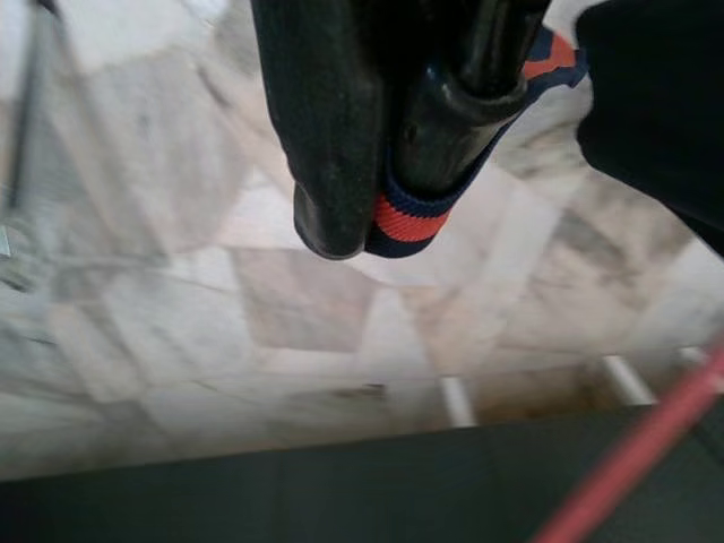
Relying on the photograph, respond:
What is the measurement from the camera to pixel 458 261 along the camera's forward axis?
91.0cm

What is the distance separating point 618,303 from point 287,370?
0.76 metres

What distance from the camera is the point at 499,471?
2.596 ft

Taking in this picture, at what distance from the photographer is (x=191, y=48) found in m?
0.66

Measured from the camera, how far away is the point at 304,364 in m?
1.03

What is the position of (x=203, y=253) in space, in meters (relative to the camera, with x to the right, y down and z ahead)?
(-0.300, -0.050, 0.856)

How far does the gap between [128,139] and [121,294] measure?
0.31 metres

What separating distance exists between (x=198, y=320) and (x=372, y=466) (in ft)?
1.49

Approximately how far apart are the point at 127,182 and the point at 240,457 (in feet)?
1.75

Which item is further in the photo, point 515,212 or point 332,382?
point 332,382

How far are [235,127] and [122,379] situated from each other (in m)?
0.63

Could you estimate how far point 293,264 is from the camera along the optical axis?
0.88 meters

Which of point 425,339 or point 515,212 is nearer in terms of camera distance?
point 515,212

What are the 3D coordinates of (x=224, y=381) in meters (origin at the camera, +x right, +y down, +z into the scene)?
(-0.315, 0.233, 1.040)

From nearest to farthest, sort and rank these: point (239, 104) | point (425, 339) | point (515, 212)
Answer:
point (239, 104) → point (515, 212) → point (425, 339)

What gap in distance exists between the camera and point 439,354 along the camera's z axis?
1054mm

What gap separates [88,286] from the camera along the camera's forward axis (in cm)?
87.2

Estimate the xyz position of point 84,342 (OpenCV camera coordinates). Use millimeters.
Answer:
(-578, 129, 938)

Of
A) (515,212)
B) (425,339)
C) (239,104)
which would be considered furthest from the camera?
(425,339)

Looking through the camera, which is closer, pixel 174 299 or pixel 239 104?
pixel 239 104

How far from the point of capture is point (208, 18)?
0.64m

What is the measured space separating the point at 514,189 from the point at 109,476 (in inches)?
35.96

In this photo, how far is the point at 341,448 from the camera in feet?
2.78
